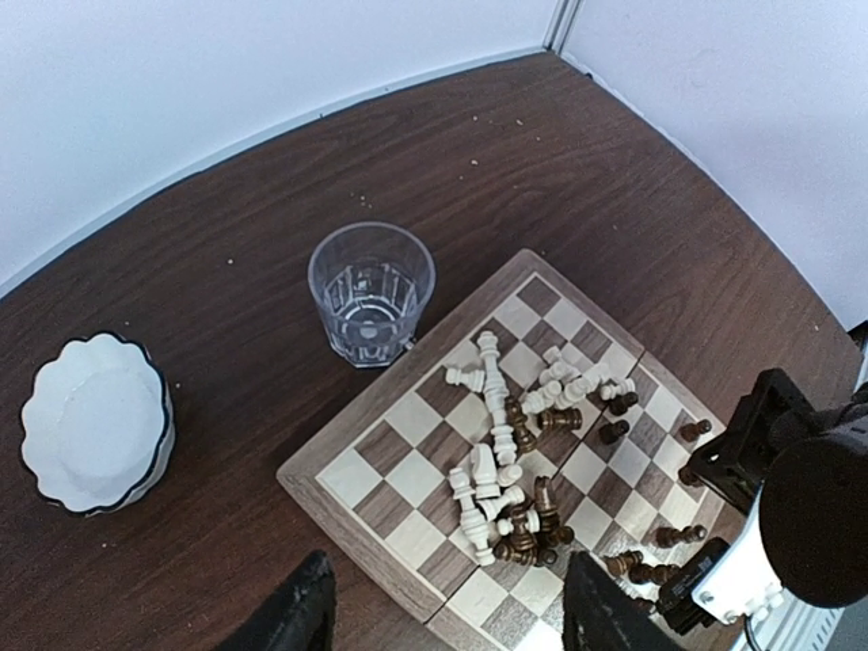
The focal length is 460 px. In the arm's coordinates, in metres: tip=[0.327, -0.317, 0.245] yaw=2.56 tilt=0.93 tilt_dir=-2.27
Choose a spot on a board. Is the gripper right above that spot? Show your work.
Board: at (369, 478)
Going straight down, the gripper lands at: (401, 570)
Error right in the picture ~ -0.023 m
Error up in the picture ~ 0.061 m
Picture right, in the arm's axes = (cos(yaw), sin(yaw)) = (cos(2.56), sin(2.56)) = (-0.836, 0.549)
Picture up, in the arm's axes = (-sin(yaw), cos(yaw)) = (-0.549, -0.836)
Move = error right * picture right + error up * picture up = -0.023 * (-0.836, 0.549) + 0.061 * (-0.549, -0.836) = (-0.014, -0.064) m
New position = tip + move = (0.327, -0.317) + (-0.014, -0.064) = (0.313, -0.381) m
Length of the move = sqrt((-0.014)**2 + (-0.064)**2) = 0.066 m
Lined up (within 0.02 m)? 0.066 >= 0.02, so no
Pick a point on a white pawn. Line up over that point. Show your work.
White pawn: at (513, 495)
Going straight down, the gripper lands at: (401, 570)
Error right in the picture ~ 0.073 m
Error up in the picture ~ 0.051 m
Picture right, in the arm's axes = (cos(yaw), sin(yaw)) = (cos(2.56), sin(2.56)) = (-0.836, 0.549)
Picture up, in the arm's axes = (-sin(yaw), cos(yaw)) = (-0.549, -0.836)
Move = error right * picture right + error up * picture up = 0.073 * (-0.836, 0.549) + 0.051 * (-0.549, -0.836) = (-0.089, -0.003) m
New position = tip + move = (0.327, -0.317) + (-0.089, -0.003) = (0.238, -0.320) m
Length of the move = sqrt((-0.089)**2 + (-0.003)**2) = 0.089 m
Lined up to begin with (within 0.02 m)? 0.089 >= 0.02, so no
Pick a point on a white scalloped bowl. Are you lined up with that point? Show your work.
White scalloped bowl: at (98, 444)
Going straight down, the gripper lands at: (401, 570)
Error right in the picture ~ -0.245 m
Error up in the picture ~ 0.061 m
Picture right, in the arm's axes = (cos(yaw), sin(yaw)) = (cos(2.56), sin(2.56)) = (-0.836, 0.549)
Picture up, in the arm's axes = (-sin(yaw), cos(yaw)) = (-0.549, -0.836)
Move = error right * picture right + error up * picture up = -0.245 * (-0.836, 0.549) + 0.061 * (-0.549, -0.836) = (0.171, -0.186) m
New position = tip + move = (0.327, -0.317) + (0.171, -0.186) = (0.498, -0.503) m
Length of the move = sqrt(0.171**2 + (-0.186)**2) = 0.253 m
Lined up (within 0.02 m)? 0.253 >= 0.02, so no
